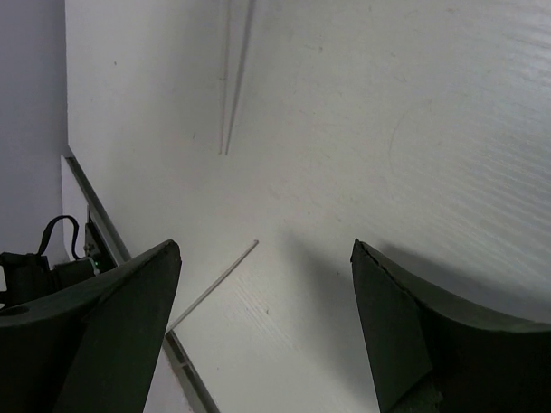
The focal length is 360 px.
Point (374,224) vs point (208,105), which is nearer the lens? Point (374,224).
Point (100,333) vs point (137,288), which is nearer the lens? Point (100,333).
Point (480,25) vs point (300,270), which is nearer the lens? Point (480,25).
